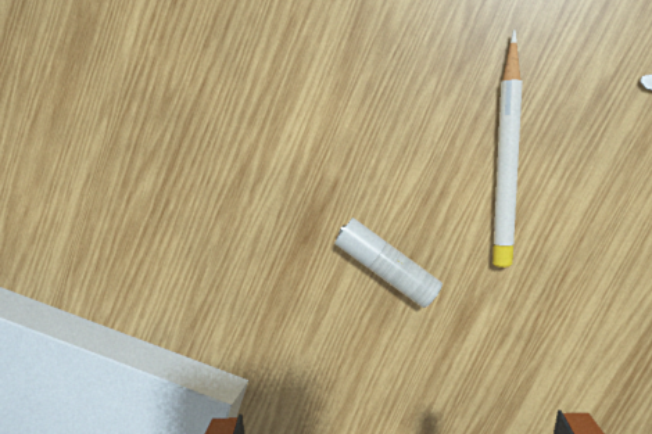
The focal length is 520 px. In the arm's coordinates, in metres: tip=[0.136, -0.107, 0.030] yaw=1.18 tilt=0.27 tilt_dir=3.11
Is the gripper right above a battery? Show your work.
Battery: pixel (389, 262)
Going straight down, the gripper lands at: (402, 306)
Offset right in the picture: about -0.005 m
Offset up in the picture: about 0.024 m
Picture right, in the arm's axes = (cos(yaw), sin(yaw)) = (cos(1.18), sin(1.18)) = (0.381, 0.925)
Picture up, in the arm's axes = (-sin(yaw), cos(yaw)) = (-0.925, 0.381)
Move = offset right * picture right + offset up * picture up = -0.005 * (0.381, 0.925) + 0.024 * (-0.925, 0.381) = (-0.024, 0.005) m
Goal = tip + move = (0.136, -0.107) + (-0.024, 0.005) = (0.112, -0.102) m
Length of the move = sqrt((-0.024)^2 + 0.005^2) = 0.025 m
Lined up (within 0.02 m)? 0.025 >= 0.02, so no
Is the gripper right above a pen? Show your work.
Pen: pixel (508, 160)
Going straight down, the gripper lands at: (402, 306)
Offset right in the picture: about 0.044 m
Offset up in the picture: about 0.067 m
Picture right, in the arm's axes = (cos(yaw), sin(yaw)) = (cos(1.18), sin(1.18)) = (0.381, 0.925)
Picture up, in the arm's axes = (-sin(yaw), cos(yaw)) = (-0.925, 0.381)
Move = offset right * picture right + offset up * picture up = 0.044 * (0.381, 0.925) + 0.067 * (-0.925, 0.381) = (-0.045, 0.066) m
Goal = tip + move = (0.136, -0.107) + (-0.045, 0.066) = (0.091, -0.041) m
Length of the move = sqrt((-0.045)^2 + 0.066^2) = 0.080 m
Lined up (within 0.02 m)? 0.080 >= 0.02, so no
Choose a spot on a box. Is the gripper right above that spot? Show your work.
Box: pixel (97, 415)
Going straight down, the gripper lands at: (402, 306)
Offset right in the picture: about -0.139 m
Offset up in the picture: about -0.046 m
Picture right, in the arm's axes = (cos(yaw), sin(yaw)) = (cos(1.18), sin(1.18)) = (0.381, 0.925)
Picture up, in the arm's axes = (-sin(yaw), cos(yaw)) = (-0.925, 0.381)
Move = offset right * picture right + offset up * picture up = -0.139 * (0.381, 0.925) + (-0.046) * (-0.925, 0.381) = (-0.010, -0.146) m
Goal = tip + move = (0.136, -0.107) + (-0.010, -0.146) = (0.126, -0.253) m
Length of the move = sqrt((-0.010)^2 + (-0.146)^2) = 0.146 m
Lined up (within 0.02 m)? 0.146 >= 0.02, so no
